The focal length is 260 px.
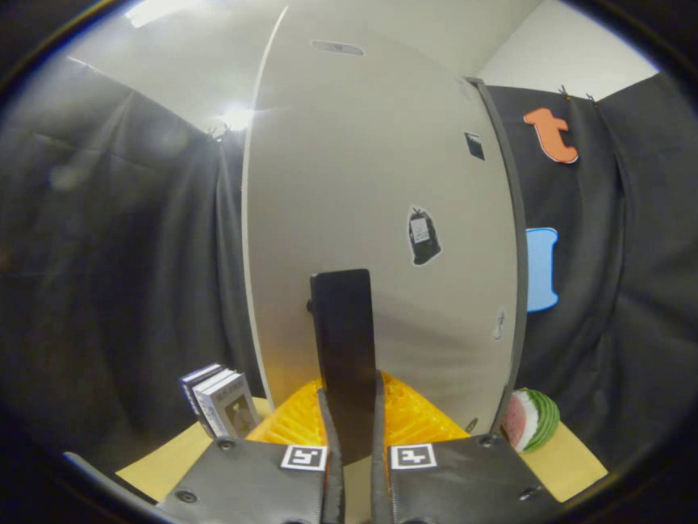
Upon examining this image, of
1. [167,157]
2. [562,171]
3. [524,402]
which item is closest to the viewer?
[524,402]

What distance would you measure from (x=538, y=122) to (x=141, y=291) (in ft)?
4.75

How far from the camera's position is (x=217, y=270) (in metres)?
0.96

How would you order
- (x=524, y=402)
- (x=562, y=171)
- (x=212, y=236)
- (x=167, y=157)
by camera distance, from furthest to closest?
1. (x=212, y=236)
2. (x=167, y=157)
3. (x=562, y=171)
4. (x=524, y=402)

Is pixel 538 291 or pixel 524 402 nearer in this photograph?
pixel 524 402

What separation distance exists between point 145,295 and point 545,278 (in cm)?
126.1

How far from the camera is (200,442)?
51.3 cm

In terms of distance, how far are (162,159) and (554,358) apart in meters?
1.61

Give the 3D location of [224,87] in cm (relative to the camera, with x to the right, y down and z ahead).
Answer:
(-100.3, -158.1, 146.6)

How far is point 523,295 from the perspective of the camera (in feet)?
1.02

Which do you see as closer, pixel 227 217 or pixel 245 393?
pixel 245 393

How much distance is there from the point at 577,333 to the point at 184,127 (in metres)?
1.72

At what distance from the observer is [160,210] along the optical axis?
0.73 metres

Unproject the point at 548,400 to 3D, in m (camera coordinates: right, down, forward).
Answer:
(0.482, 0.387, 0.417)

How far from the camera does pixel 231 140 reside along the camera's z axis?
1.05 meters

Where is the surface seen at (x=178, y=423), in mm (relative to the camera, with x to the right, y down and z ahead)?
(-612, 638, 607)

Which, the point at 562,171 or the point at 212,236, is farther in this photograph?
the point at 212,236

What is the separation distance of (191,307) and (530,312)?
1152 mm

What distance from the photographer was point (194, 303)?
842mm

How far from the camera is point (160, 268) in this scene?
28.87 inches

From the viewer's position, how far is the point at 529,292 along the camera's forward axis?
0.68m

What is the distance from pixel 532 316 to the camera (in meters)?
0.68

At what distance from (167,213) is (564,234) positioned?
4.349ft
